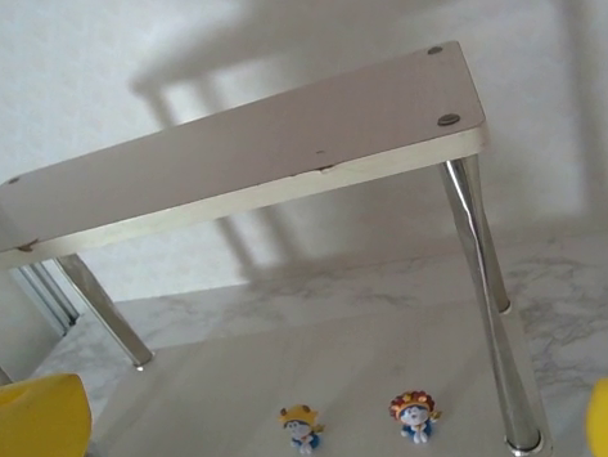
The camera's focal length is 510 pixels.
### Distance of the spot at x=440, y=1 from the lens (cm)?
Around 55.4 cm.

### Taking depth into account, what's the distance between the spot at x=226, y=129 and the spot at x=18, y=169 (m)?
It's about 0.598 m.

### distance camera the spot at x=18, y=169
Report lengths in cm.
Around 86.0 cm.

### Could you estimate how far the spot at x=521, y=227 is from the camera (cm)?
The depth is 69.7 cm.

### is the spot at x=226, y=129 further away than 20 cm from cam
Yes.

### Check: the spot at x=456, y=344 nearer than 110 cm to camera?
Yes.

